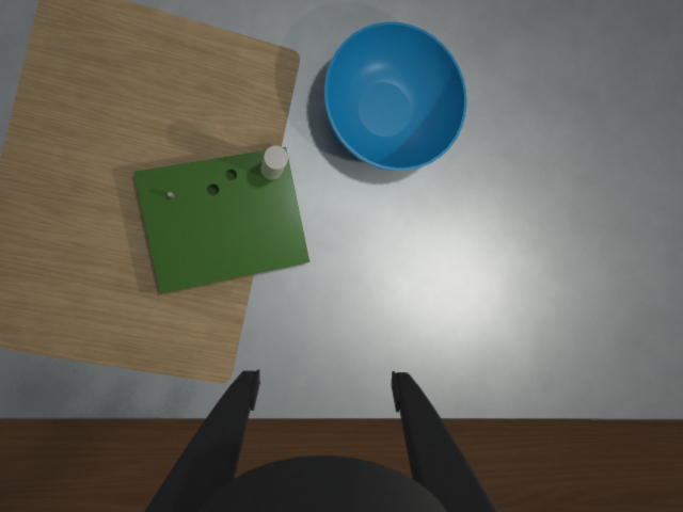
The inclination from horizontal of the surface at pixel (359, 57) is 48°.
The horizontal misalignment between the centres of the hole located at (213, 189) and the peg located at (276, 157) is 6.5 centimeters.
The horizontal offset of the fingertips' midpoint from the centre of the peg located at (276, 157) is 13.7 centimeters.
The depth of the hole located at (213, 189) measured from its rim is 1.4 centimeters.
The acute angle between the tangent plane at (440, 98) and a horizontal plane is 49°.
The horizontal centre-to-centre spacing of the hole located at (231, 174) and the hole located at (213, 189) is 2.5 centimeters.
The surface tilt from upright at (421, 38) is 15°.
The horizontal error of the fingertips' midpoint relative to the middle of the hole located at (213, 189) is 12.5 centimeters.
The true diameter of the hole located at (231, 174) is 1.2 centimeters.
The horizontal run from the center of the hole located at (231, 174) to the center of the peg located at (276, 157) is 4.3 centimeters.
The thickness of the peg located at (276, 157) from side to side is 2.2 centimeters.
